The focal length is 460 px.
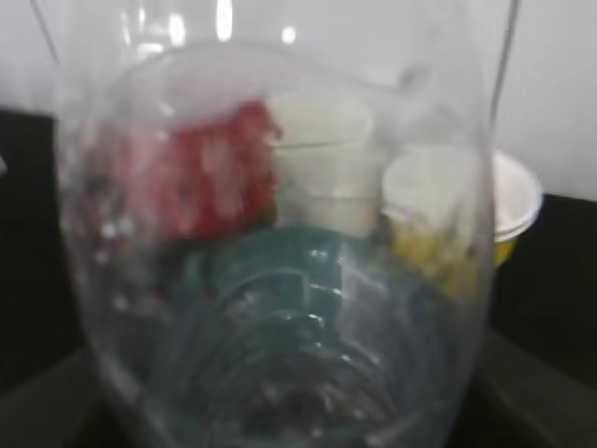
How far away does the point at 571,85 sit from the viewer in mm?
353

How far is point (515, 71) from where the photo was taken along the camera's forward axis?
36.1 cm

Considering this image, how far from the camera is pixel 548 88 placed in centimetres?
36.1

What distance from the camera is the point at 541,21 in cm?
33.1

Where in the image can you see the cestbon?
[279,261]

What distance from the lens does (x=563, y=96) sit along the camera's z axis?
0.36 metres

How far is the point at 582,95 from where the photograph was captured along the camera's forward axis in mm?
355

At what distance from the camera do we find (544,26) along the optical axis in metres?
0.33

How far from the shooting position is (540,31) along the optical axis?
13.19 inches
